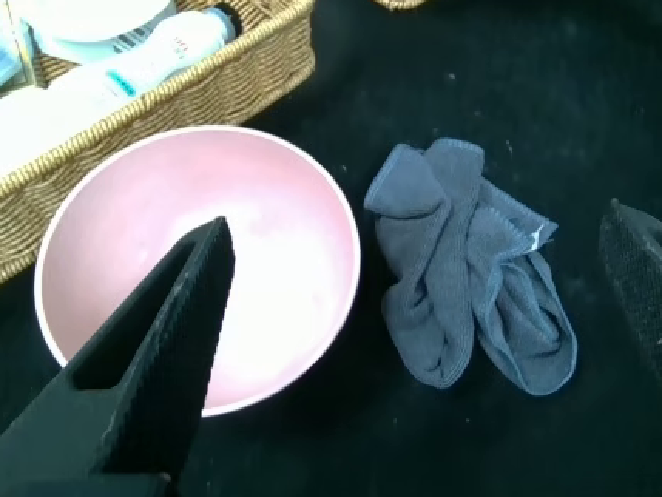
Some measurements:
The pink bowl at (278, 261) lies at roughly 30.3 cm from the camera.
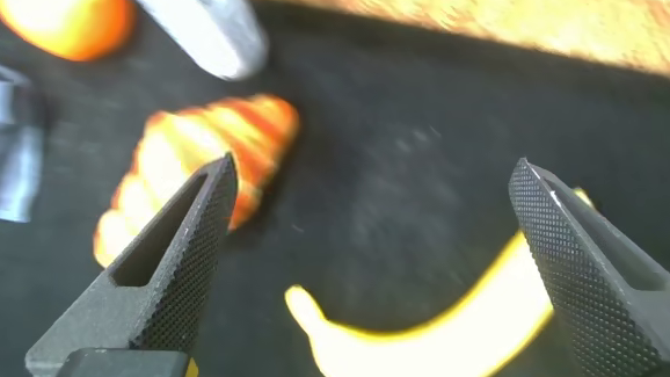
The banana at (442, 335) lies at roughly 20.1 cm from the camera.
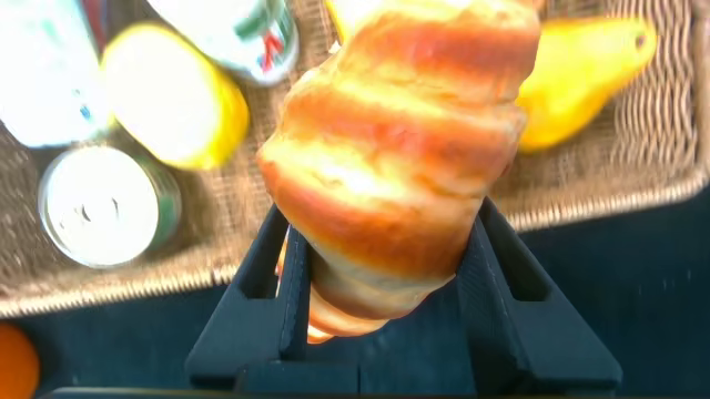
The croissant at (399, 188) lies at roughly 8.1 cm from the camera.
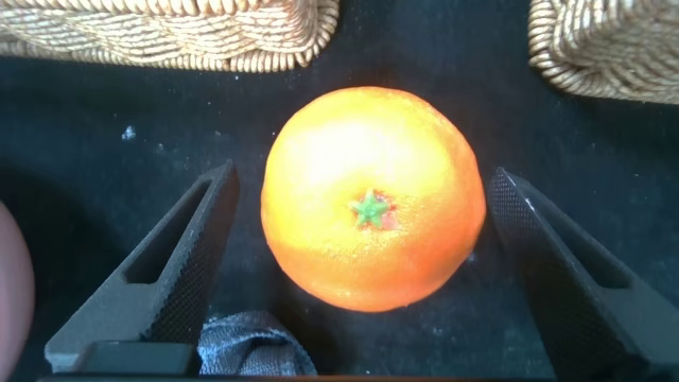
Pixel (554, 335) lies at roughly 8.7 cm from the camera.
